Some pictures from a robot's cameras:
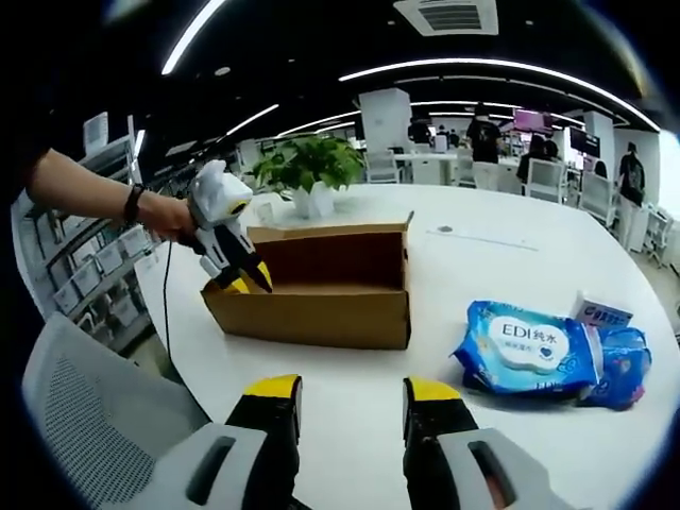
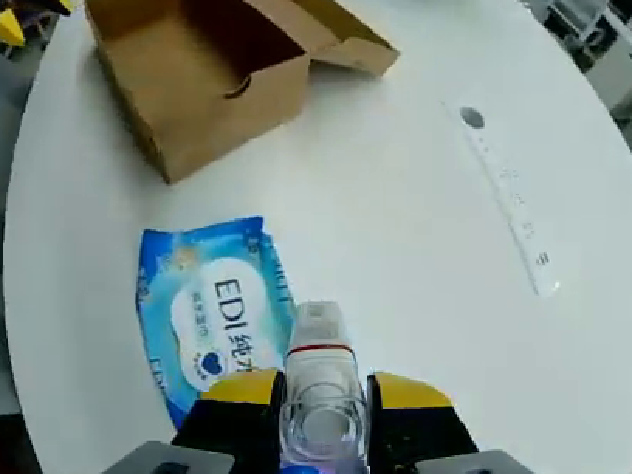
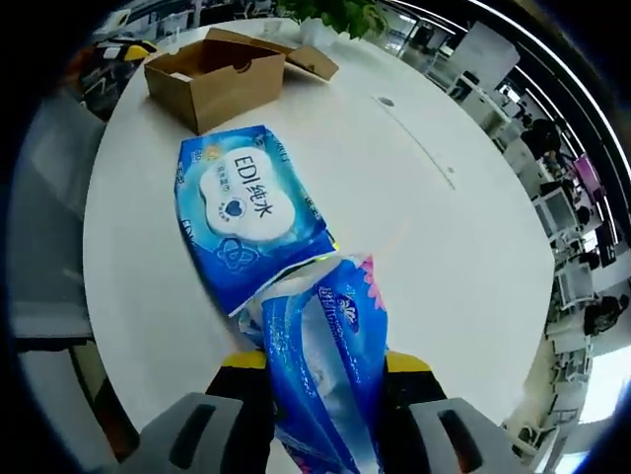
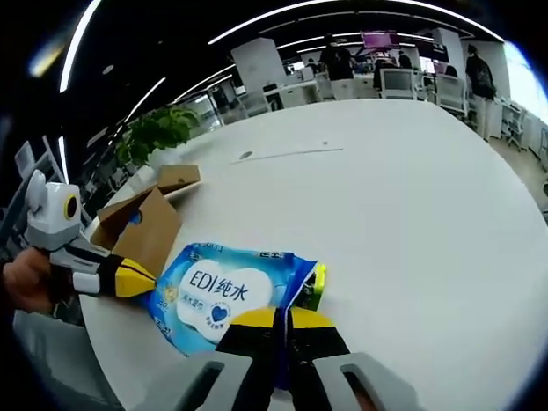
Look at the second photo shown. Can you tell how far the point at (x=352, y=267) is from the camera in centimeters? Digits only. 29.4
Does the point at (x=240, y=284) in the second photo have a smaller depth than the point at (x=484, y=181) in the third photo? Yes.
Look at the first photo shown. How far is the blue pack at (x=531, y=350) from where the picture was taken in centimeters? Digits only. 16.9
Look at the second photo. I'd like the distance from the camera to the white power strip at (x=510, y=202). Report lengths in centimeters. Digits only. 36.1
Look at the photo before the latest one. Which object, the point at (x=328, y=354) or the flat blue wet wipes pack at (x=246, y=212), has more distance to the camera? flat blue wet wipes pack at (x=246, y=212)
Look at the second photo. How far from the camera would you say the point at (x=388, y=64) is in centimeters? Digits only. 35.6
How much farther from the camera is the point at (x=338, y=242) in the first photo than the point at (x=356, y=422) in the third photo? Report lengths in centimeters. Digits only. 30.1
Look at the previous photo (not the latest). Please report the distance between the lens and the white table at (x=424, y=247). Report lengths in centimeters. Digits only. 24.3
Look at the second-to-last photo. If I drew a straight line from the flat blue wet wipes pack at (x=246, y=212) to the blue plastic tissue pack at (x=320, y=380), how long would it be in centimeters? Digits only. 13.4
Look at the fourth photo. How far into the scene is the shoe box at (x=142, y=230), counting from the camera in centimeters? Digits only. 23.2
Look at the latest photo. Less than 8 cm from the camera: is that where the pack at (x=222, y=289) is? No.
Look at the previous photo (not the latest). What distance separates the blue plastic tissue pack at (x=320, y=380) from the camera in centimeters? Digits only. 7.4
